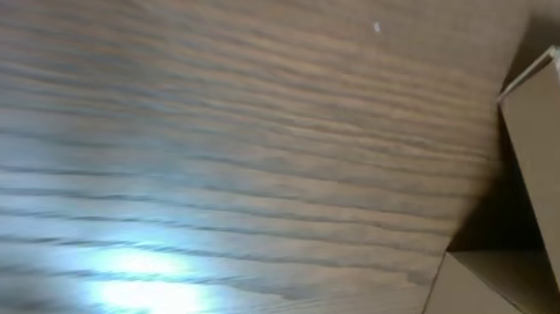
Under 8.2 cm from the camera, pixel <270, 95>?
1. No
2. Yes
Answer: 1
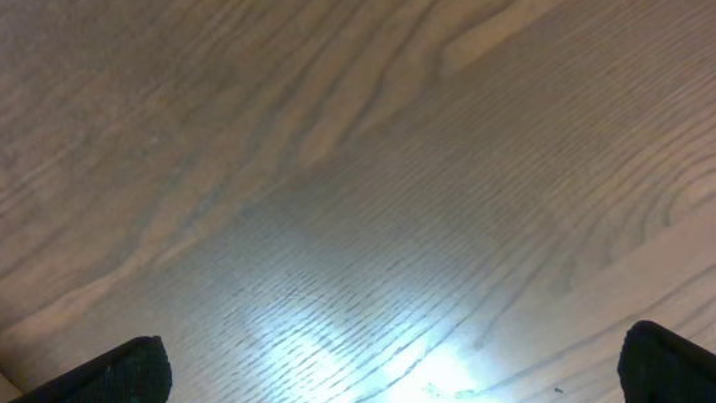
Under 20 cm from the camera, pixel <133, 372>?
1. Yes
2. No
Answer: 1
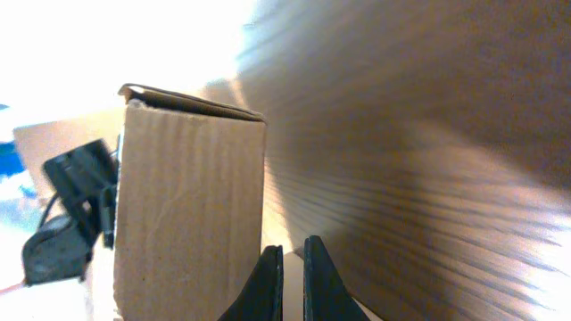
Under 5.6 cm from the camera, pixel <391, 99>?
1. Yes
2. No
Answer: 2
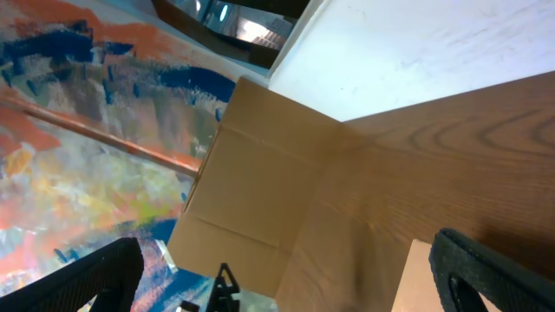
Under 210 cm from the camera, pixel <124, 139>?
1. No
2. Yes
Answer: 2
